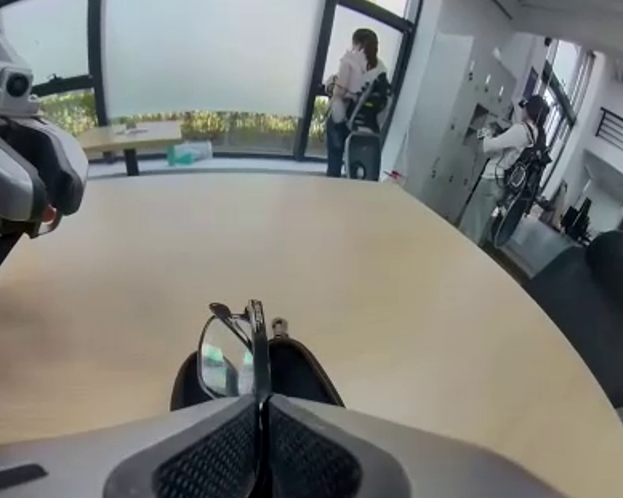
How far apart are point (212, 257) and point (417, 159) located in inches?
91.07

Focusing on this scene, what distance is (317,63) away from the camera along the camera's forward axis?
1842mm

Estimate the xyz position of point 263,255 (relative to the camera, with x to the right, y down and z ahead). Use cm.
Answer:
(-7.2, 0.9, 36.3)

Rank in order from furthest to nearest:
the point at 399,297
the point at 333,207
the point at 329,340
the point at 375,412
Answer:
1. the point at 333,207
2. the point at 399,297
3. the point at 329,340
4. the point at 375,412

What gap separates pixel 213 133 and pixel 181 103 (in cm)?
36.9

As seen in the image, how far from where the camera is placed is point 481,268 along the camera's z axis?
0.508 meters

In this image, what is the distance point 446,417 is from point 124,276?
1.421 ft

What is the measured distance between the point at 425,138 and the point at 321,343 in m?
2.341

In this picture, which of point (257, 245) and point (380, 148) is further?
point (380, 148)

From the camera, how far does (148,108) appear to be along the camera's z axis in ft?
5.049

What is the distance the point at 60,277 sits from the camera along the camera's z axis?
0.738 feet

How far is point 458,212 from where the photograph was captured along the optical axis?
2613 millimetres

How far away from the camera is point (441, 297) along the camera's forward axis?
39.1 cm

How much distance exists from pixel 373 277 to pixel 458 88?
2.164m

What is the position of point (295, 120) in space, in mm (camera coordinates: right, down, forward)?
(-116, -1181, 2137)

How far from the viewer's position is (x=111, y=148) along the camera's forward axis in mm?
867

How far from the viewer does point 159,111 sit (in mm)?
1595

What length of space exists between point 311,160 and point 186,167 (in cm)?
118.0

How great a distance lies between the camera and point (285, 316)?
0.282 meters

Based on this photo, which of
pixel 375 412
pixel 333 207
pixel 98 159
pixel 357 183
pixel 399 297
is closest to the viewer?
pixel 375 412

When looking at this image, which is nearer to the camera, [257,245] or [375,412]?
[375,412]

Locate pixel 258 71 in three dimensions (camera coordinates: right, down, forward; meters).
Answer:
(-0.372, -1.467, 1.753)

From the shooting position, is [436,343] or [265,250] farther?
[265,250]
